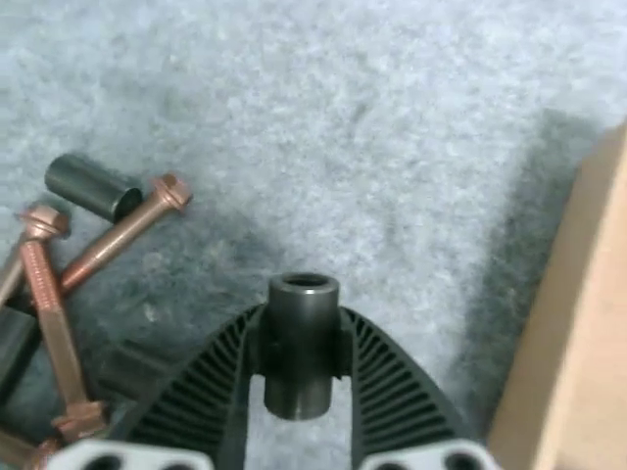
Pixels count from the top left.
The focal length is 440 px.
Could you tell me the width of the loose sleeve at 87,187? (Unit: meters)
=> 0.018m.
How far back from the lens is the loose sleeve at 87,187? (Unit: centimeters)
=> 17.7cm.
